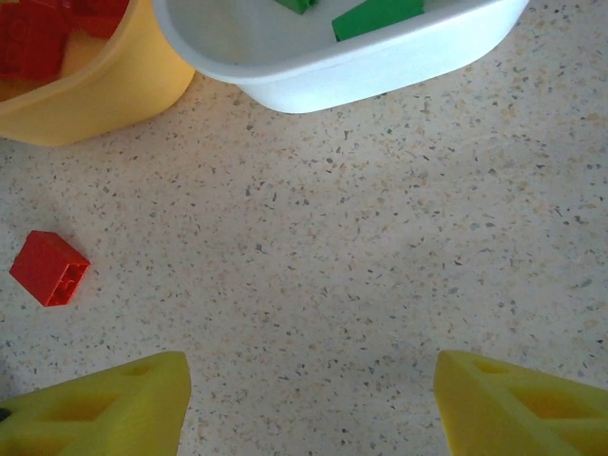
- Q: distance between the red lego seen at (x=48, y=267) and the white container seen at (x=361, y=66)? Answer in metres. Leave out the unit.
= 0.210
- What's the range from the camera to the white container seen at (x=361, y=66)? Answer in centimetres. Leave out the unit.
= 14.1
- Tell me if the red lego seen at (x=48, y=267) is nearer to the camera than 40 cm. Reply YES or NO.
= YES
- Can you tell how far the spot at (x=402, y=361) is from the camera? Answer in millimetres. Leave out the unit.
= 174
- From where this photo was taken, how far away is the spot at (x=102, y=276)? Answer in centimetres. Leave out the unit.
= 22.7
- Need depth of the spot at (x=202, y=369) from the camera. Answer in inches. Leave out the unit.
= 8.0
